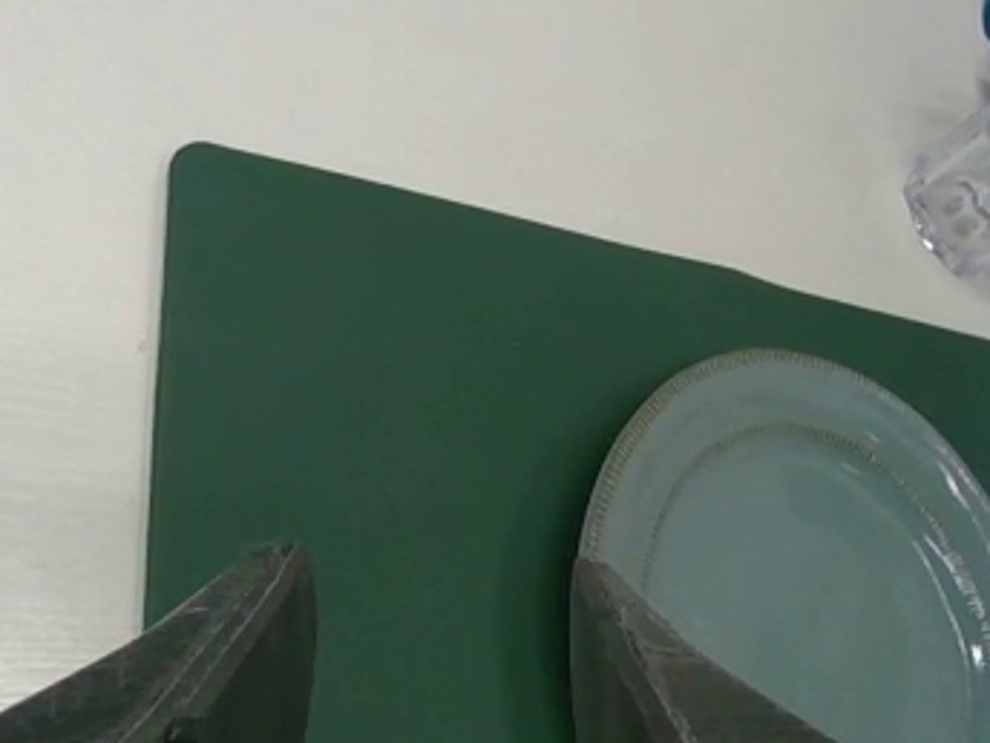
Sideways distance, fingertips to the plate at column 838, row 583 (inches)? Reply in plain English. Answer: The left/right gap between the gripper fingers and the plate at column 838, row 583 measures 5.3 inches right.
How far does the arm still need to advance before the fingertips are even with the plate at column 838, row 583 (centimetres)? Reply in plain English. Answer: Ignoring sideways offset, the plate at column 838, row 583 is ahead of the fingertips along the gripper's axis by 14.1 centimetres.
